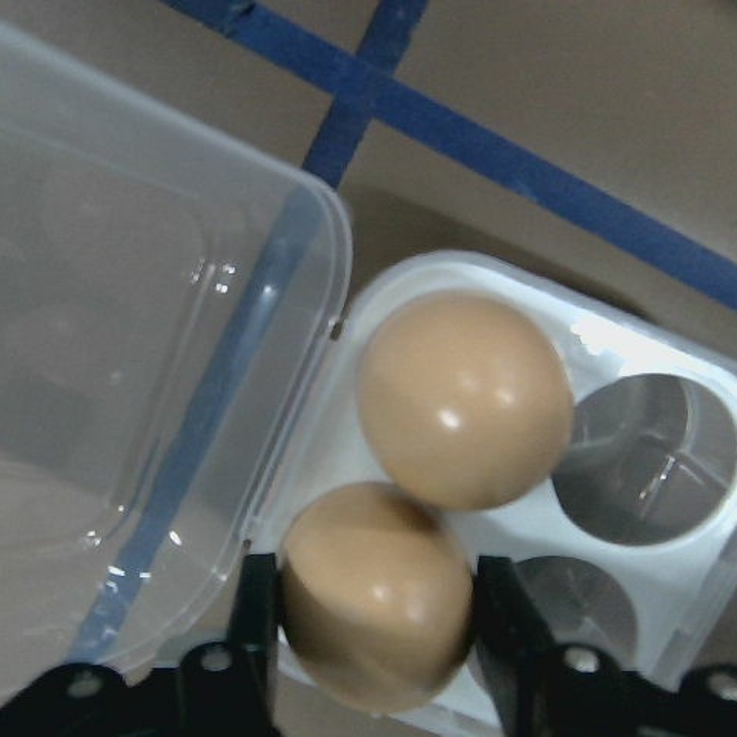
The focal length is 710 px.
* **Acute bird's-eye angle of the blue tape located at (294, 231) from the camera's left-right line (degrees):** 62
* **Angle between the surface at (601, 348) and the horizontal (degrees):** 1
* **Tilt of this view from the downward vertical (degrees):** 13
